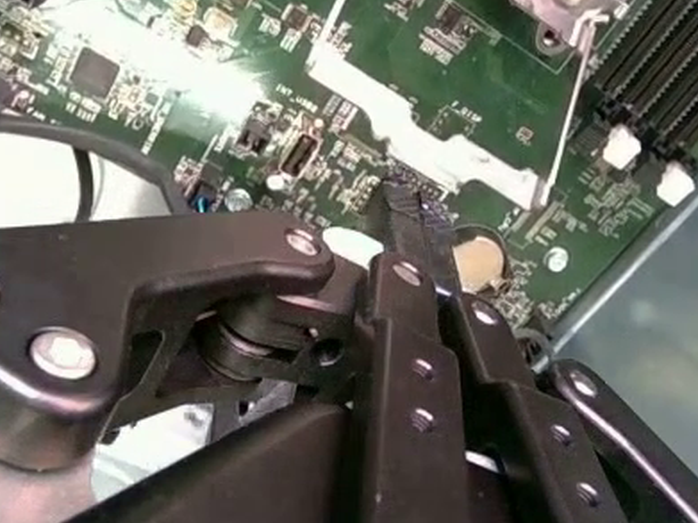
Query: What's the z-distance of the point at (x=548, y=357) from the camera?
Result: Roughly 23.1cm from the viewpoint.
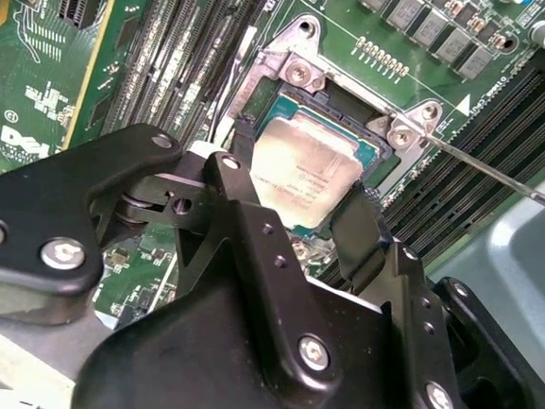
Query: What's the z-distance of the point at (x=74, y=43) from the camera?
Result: Roughly 13.0cm from the viewpoint.
